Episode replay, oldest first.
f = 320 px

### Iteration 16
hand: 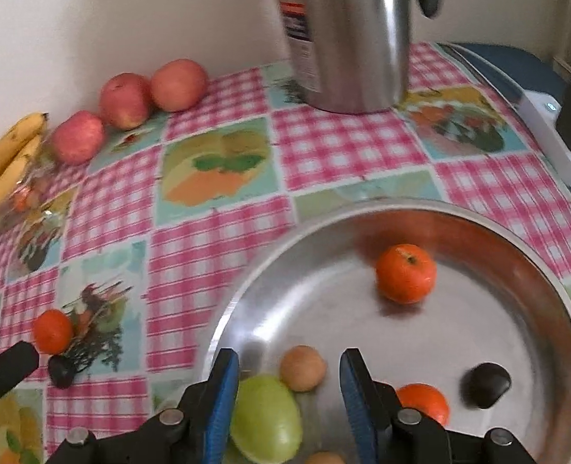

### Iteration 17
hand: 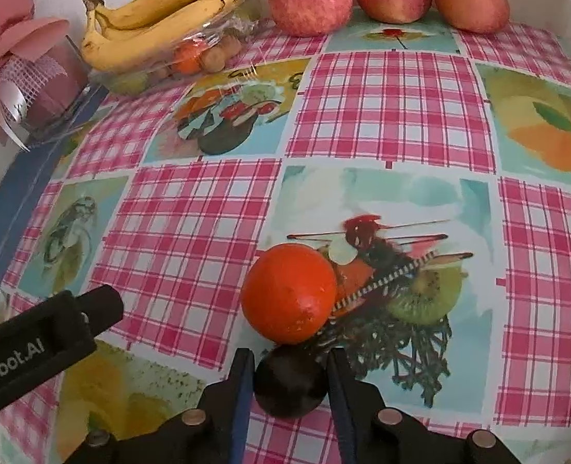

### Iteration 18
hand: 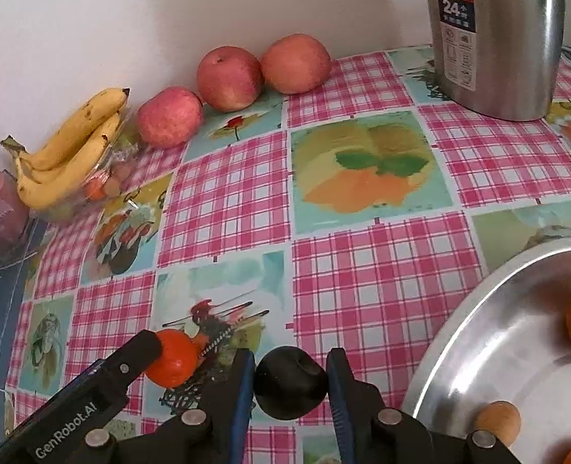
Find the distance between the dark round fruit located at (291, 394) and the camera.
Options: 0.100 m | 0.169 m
0.100 m
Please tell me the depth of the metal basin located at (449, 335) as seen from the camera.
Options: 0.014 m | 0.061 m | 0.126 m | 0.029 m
0.126 m
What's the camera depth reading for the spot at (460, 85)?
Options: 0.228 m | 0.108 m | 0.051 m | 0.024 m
0.228 m
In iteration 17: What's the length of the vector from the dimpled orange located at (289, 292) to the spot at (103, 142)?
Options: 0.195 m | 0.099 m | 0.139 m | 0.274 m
0.274 m
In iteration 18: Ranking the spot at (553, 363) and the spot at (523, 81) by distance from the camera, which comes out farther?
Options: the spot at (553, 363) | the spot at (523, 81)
the spot at (523, 81)
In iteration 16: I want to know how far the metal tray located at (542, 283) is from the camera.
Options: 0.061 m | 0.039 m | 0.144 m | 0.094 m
0.144 m
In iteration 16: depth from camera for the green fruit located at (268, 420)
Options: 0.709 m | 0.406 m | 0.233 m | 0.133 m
0.133 m
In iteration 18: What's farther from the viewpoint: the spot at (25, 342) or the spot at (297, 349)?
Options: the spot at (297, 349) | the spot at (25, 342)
the spot at (25, 342)
